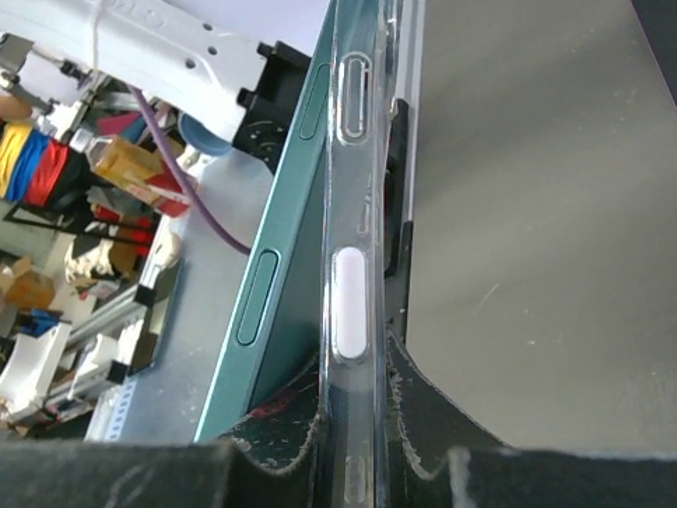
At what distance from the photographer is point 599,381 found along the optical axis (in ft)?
0.899

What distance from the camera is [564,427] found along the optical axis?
0.910 feet

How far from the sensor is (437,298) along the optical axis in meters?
0.392

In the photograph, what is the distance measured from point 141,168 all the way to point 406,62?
0.445 metres

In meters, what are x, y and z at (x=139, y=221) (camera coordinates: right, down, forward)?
(-1.248, -0.201, 3.542)

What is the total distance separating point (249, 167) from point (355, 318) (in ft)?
2.323

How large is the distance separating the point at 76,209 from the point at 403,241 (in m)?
2.804

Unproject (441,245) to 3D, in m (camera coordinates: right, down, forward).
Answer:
(0.078, -0.006, 0.413)

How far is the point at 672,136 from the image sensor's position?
0.996 feet

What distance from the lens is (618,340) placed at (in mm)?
275

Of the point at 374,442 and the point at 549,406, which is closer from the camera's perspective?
the point at 374,442

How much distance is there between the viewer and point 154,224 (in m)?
3.586

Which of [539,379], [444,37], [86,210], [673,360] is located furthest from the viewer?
[86,210]

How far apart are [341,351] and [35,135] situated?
3046 millimetres

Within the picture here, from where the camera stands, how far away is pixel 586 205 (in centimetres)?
32.9

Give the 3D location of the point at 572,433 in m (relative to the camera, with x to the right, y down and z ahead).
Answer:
(0.121, 0.093, 0.273)

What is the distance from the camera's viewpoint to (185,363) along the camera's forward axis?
25.39 inches

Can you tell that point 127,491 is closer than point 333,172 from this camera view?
Yes

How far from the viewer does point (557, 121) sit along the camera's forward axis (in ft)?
1.242

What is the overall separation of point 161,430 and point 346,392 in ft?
1.927

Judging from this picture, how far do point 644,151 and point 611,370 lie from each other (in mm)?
134

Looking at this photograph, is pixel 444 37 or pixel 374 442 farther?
pixel 444 37

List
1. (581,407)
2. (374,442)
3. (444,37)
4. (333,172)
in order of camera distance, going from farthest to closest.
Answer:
1. (444,37)
2. (581,407)
3. (333,172)
4. (374,442)
